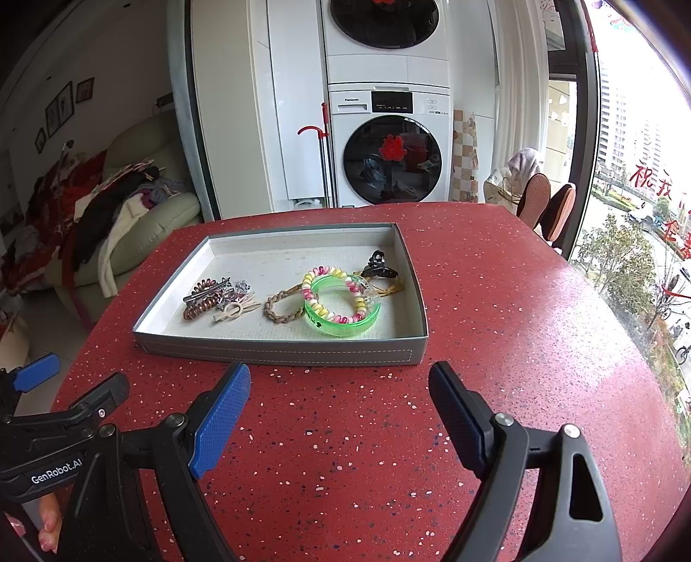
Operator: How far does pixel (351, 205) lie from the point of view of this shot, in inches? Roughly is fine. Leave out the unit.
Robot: 52
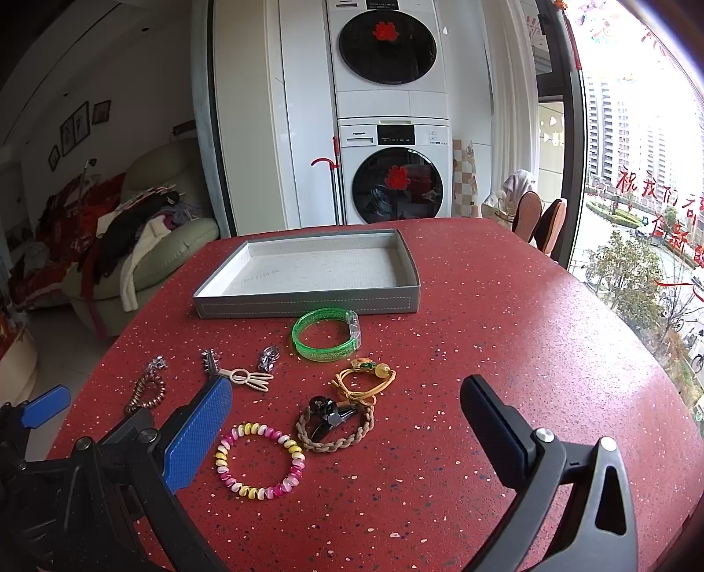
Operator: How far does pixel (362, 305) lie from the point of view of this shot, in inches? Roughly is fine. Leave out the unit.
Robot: 12
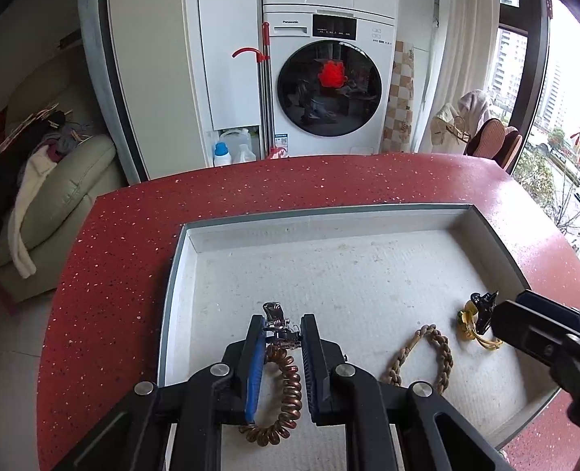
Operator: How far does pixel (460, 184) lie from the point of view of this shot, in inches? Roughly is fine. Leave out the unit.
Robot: 12
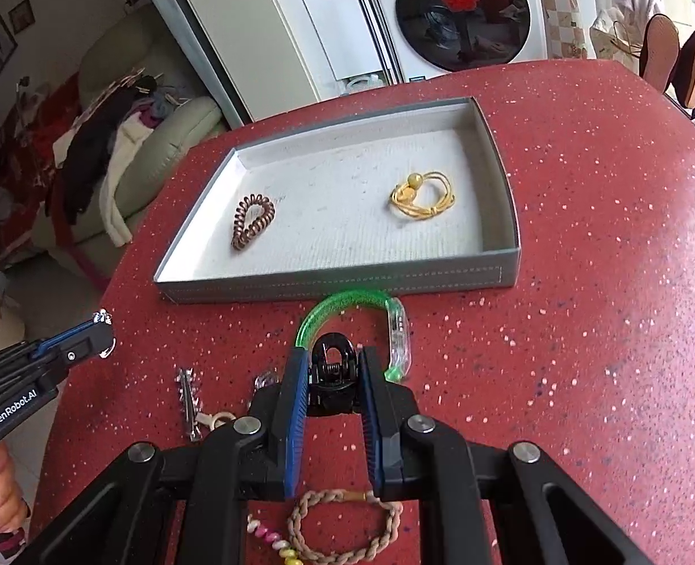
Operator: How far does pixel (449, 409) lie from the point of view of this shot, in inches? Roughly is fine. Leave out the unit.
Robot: 7
